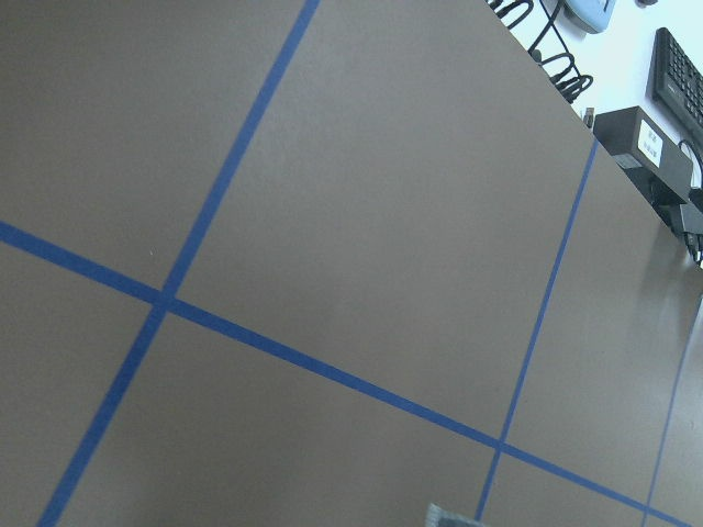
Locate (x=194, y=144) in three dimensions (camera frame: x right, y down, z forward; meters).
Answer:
(-0.105, -0.082, 0.341)

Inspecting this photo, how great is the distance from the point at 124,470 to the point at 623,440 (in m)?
0.66

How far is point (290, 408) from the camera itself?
1.280ft

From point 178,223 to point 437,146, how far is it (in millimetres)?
255

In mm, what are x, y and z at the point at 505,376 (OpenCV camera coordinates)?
(165, 118, 548)

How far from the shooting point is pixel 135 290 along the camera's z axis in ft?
1.05

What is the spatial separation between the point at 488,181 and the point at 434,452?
0.900ft

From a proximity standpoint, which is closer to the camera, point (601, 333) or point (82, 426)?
point (82, 426)

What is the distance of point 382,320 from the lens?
17.46 inches

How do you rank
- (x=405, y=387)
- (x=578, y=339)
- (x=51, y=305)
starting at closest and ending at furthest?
(x=51, y=305)
(x=405, y=387)
(x=578, y=339)

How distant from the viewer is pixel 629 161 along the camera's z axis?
808mm

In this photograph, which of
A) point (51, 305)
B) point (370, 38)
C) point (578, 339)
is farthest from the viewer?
point (578, 339)

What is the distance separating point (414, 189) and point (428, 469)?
0.862 feet

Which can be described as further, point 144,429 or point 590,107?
point 590,107

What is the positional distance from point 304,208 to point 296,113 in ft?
0.23

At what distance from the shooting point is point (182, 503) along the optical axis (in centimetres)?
34.2

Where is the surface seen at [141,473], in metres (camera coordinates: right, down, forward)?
(-0.134, 0.132, 0.325)

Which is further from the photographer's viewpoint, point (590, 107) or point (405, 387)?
point (590, 107)

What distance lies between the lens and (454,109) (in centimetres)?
49.2

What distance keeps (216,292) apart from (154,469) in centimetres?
12.1

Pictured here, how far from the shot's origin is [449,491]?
50.0 cm

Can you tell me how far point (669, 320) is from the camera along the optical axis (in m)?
0.79

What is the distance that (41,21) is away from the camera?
0.941 ft
